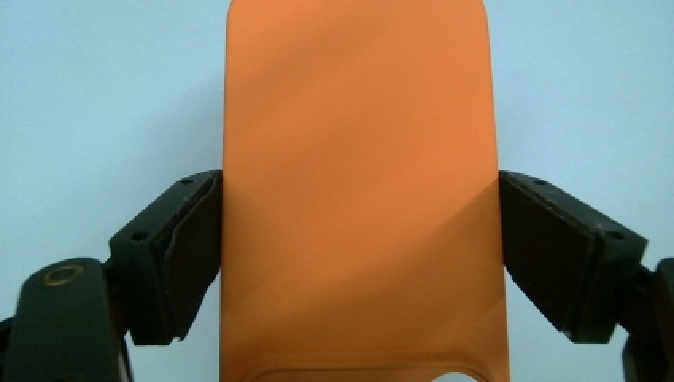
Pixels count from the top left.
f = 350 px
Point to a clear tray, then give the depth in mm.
clear tray not found
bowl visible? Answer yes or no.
no
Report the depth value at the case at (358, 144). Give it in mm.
86 millimeters
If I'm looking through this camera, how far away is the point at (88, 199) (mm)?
179 millimeters
